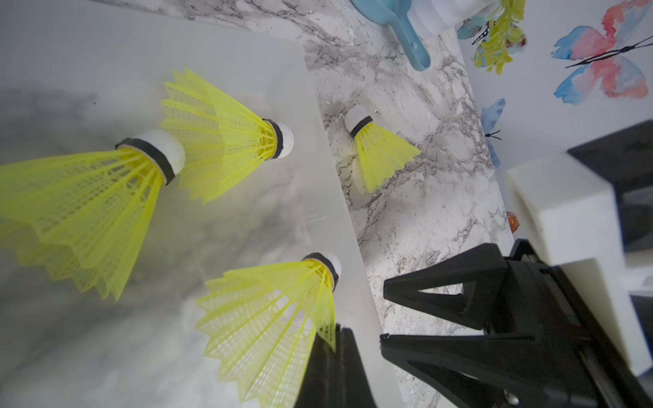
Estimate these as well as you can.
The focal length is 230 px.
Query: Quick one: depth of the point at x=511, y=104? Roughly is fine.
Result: Around 49 centimetres.
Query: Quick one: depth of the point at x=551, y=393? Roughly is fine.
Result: Around 9 centimetres.
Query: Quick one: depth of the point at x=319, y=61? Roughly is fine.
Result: Around 24 centimetres.
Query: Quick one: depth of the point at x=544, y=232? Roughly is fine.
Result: Around 7 centimetres.
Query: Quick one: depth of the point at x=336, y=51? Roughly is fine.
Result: Around 25 centimetres.
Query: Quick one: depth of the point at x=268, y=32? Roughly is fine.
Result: Around 20 centimetres.
